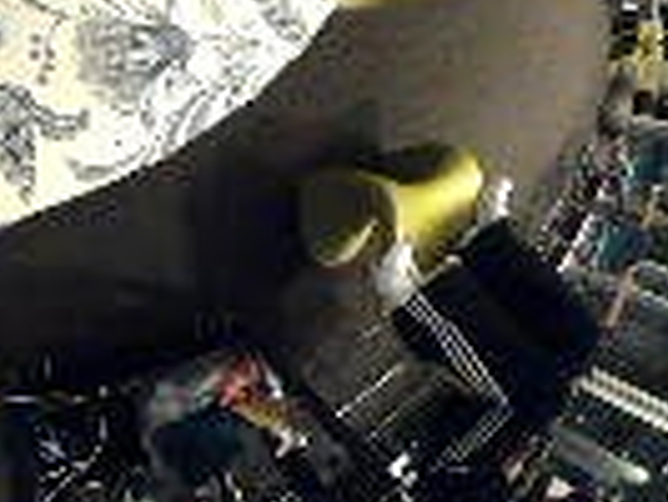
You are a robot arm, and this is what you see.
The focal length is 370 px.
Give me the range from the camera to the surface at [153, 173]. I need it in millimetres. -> 1009 millimetres
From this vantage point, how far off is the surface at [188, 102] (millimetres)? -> 255 millimetres
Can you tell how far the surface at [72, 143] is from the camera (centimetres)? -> 21 centimetres
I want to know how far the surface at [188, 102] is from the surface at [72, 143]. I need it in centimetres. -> 9 centimetres
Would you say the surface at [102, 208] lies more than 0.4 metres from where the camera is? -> Yes
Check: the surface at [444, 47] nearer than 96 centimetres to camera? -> No
